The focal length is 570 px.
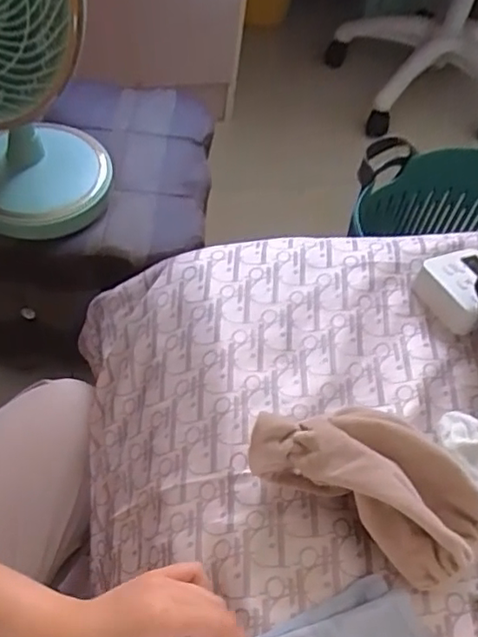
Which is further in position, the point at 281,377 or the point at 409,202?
the point at 409,202

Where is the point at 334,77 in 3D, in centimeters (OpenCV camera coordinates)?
(23.1, -59.9, 184.3)

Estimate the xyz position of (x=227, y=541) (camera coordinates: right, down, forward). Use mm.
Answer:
(-8, 168, 406)

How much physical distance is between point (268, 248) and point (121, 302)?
0.521 ft

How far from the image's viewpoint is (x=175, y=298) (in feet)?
1.86

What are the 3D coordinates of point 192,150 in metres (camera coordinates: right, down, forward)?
(-0.083, -0.240, 0.995)

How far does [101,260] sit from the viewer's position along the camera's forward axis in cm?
82.2

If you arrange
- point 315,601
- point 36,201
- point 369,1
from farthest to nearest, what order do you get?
point 369,1 > point 36,201 > point 315,601

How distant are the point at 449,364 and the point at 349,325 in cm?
9.2

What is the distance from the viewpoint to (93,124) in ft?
3.28

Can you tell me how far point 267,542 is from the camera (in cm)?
40.3

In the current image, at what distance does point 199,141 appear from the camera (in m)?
1.02

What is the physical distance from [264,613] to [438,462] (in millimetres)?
160

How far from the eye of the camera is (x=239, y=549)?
1.314 ft

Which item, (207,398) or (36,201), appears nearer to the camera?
(207,398)

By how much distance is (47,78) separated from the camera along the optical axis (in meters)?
0.69

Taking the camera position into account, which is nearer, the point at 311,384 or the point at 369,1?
the point at 311,384

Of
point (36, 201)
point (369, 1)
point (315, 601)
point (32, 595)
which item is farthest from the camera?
point (369, 1)

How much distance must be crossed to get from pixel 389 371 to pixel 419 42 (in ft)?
4.48

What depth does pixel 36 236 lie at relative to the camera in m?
0.83

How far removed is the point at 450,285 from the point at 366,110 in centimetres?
121.6

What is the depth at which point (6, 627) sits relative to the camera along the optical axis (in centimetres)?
32.3

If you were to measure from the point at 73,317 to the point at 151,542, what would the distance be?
52.2cm
